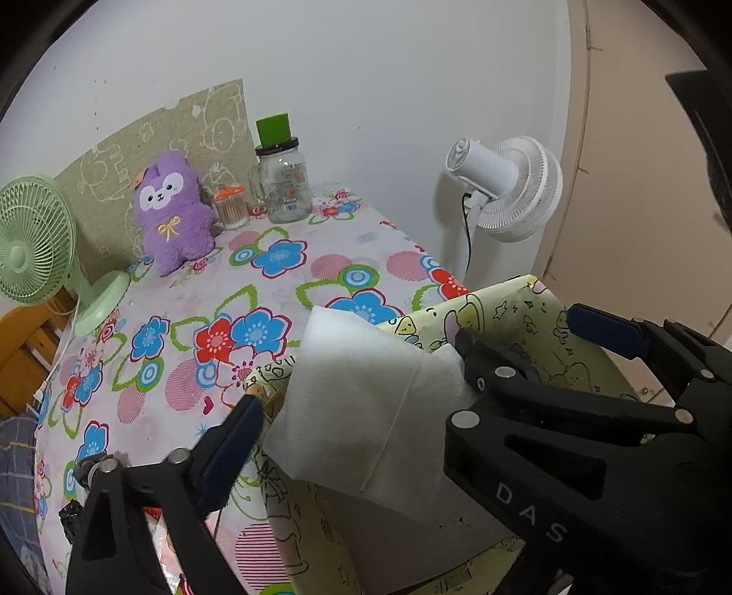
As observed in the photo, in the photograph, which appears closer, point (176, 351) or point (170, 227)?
point (176, 351)

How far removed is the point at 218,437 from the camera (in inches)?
2.91

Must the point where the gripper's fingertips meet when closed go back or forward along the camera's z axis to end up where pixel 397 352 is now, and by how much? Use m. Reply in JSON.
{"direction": "back", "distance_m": 0.019}

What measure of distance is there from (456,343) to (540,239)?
124.8cm

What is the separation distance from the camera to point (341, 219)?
1.460ft

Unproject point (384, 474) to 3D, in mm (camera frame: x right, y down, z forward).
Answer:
(7, 65, 106)

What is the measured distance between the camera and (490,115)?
1.951ft

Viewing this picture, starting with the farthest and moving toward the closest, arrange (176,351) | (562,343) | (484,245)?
(484,245) > (176,351) > (562,343)

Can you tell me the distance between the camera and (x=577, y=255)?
89.2 cm

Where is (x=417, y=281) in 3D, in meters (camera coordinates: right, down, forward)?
(0.056, -0.045, 0.324)

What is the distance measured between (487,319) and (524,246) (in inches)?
45.82

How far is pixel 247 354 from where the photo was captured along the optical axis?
0.269 meters

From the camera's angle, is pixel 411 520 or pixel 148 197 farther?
pixel 148 197

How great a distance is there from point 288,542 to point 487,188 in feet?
2.269

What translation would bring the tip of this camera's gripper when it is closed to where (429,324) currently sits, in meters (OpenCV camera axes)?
(0.035, -0.032, 0.027)

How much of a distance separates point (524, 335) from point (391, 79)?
607 millimetres

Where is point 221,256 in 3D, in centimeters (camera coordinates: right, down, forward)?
(-24.0, -10.3, 40.4)

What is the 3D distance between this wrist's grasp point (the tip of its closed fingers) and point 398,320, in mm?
44

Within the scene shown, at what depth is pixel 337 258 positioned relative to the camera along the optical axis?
0.367 m

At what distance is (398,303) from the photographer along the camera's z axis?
301 mm

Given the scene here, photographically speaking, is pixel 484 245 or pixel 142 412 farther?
pixel 484 245

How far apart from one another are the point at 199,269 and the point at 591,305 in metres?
1.303

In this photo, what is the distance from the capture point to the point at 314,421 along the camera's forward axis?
103 mm

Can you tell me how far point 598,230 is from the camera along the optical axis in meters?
0.748

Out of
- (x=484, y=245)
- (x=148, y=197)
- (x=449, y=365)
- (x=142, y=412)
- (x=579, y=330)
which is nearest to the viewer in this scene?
(x=449, y=365)

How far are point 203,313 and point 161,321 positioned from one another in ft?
0.249

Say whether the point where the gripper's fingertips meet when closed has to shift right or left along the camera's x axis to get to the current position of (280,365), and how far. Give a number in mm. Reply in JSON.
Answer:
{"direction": "left", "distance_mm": 45}
